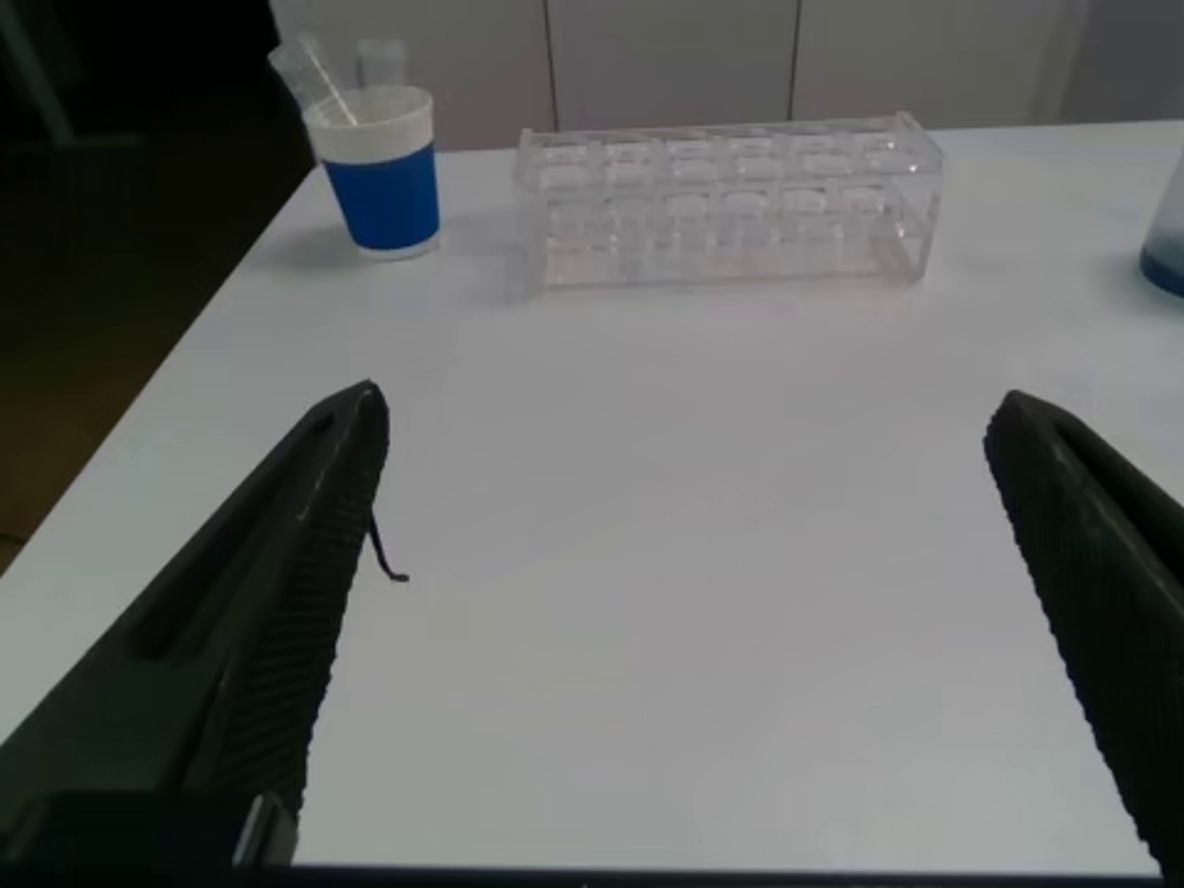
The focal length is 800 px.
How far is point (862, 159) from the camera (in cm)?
45.6
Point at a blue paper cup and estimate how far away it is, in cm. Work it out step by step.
Location: (376, 151)
Endpoints: (367, 90), (378, 257)
Size in pixels = sqrt((378 - 367)^2 + (257 - 90)^2) = 167 px
Real size: about 10.4 cm
Distance from the camera = focal length * real size / size in pixels = 800 * 10.4 / 167 = 49.8 cm
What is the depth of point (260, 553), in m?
0.080
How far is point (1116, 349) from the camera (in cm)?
41.4
